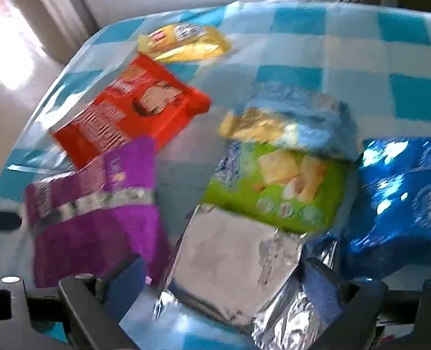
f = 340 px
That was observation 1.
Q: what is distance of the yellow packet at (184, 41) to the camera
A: Approx. 30.4 cm
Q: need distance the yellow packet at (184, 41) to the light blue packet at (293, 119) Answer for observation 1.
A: Approx. 16.2 cm
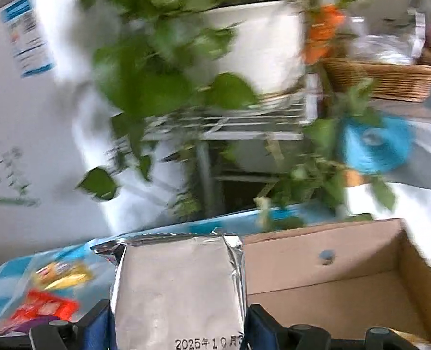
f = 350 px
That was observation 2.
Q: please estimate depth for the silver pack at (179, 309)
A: Approx. 11.4 cm
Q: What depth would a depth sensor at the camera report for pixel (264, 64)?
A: Approx. 43.0 cm
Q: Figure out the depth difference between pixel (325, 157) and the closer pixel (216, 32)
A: Approx. 12.0 cm
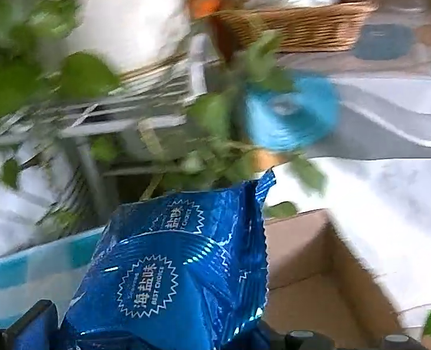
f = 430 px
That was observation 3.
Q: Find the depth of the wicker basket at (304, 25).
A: Approx. 47.8 cm
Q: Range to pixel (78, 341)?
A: Approx. 10.2 cm
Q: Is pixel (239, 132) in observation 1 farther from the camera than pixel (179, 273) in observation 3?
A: Yes
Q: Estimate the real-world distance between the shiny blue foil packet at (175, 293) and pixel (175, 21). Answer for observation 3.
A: Approx. 39.3 cm
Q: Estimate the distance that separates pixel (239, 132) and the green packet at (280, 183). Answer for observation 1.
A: Approx. 3.8 cm
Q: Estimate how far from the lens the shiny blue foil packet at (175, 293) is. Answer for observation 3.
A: Approx. 10.2 cm
